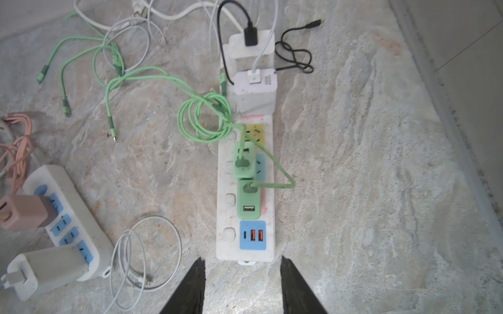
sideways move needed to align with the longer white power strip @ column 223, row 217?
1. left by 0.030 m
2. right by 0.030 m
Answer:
1.
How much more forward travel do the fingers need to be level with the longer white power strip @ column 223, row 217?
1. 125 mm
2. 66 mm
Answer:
1.
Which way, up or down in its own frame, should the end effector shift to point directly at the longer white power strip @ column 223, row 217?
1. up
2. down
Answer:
2.
